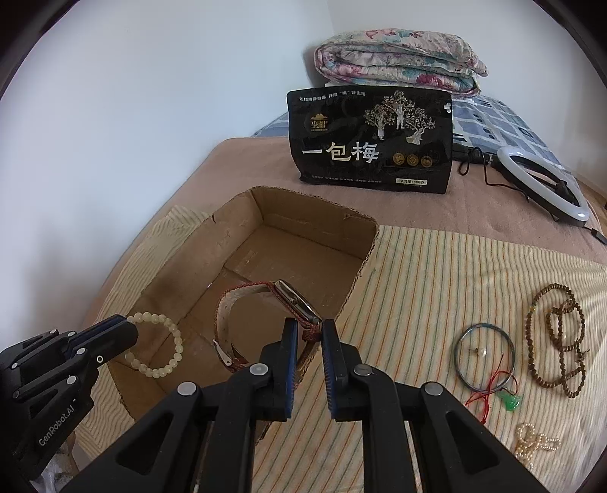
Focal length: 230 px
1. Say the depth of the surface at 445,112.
Estimated at 21.8 centimetres.
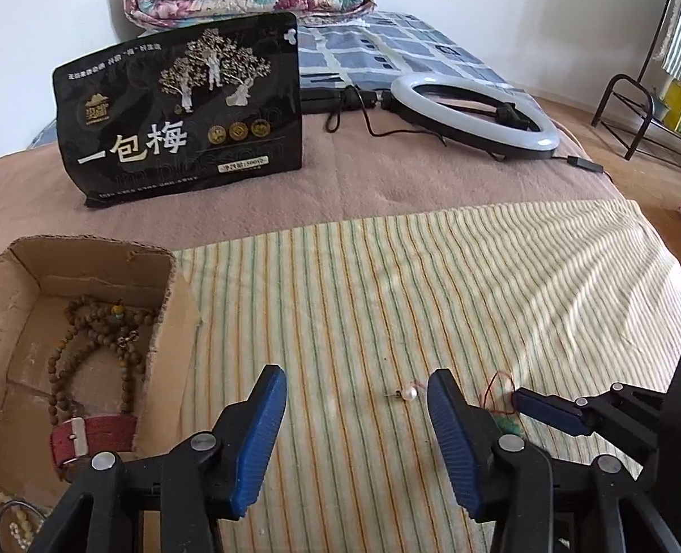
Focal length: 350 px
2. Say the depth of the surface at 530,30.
Estimated at 120.7 centimetres.
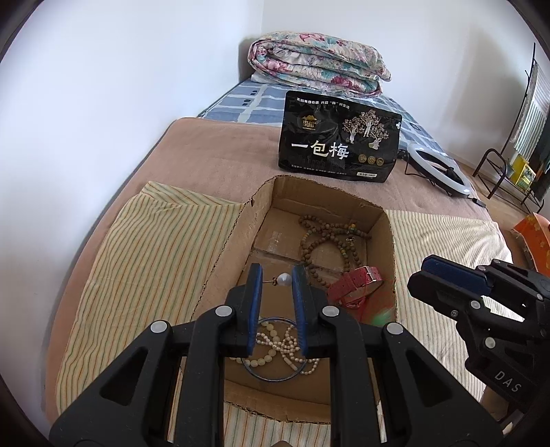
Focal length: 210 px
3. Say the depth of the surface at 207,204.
Estimated at 31.0 centimetres.
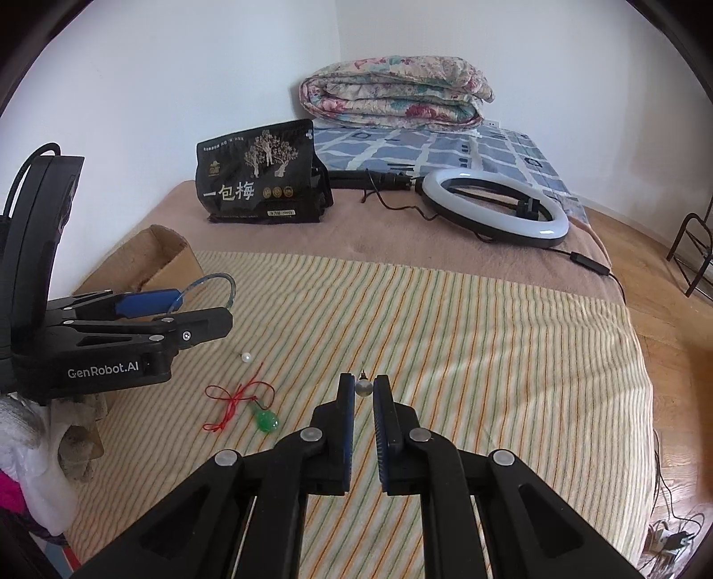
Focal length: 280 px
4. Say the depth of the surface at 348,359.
Estimated at 22.4 centimetres.
